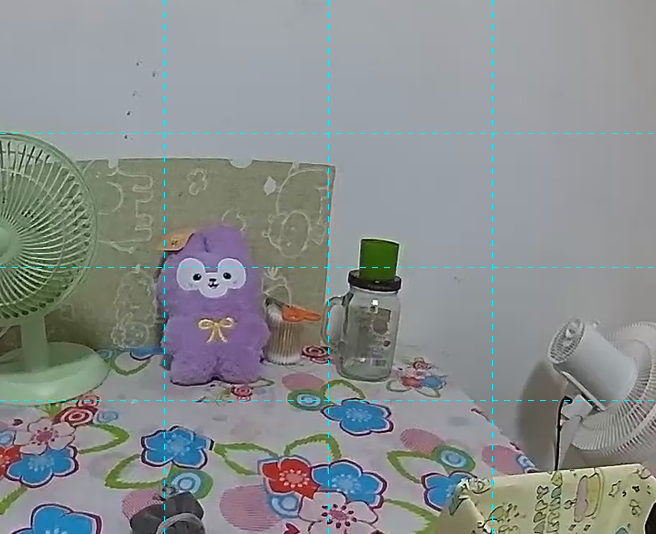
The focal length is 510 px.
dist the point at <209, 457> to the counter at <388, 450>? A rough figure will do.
19 centimetres
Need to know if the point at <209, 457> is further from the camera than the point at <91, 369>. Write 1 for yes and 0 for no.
0
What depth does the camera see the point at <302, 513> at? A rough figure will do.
40 centimetres
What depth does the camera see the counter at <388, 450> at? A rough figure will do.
52 centimetres
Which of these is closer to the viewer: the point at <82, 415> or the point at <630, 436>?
the point at <82, 415>
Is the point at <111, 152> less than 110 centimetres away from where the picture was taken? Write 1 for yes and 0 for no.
1
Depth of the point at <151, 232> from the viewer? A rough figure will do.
71 centimetres
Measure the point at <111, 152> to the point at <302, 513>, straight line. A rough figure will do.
55 centimetres
